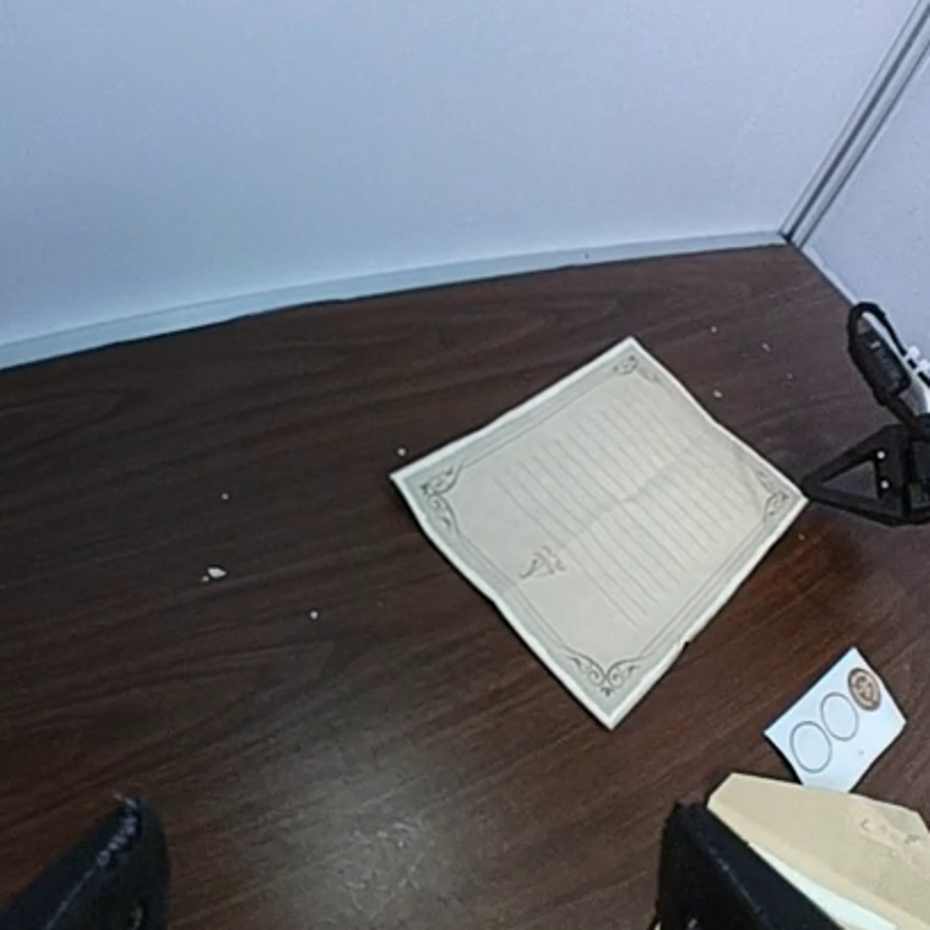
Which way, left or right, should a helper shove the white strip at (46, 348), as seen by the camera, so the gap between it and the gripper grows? left
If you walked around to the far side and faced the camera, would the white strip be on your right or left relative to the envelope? right
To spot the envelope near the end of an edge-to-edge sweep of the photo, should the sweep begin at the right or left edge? left
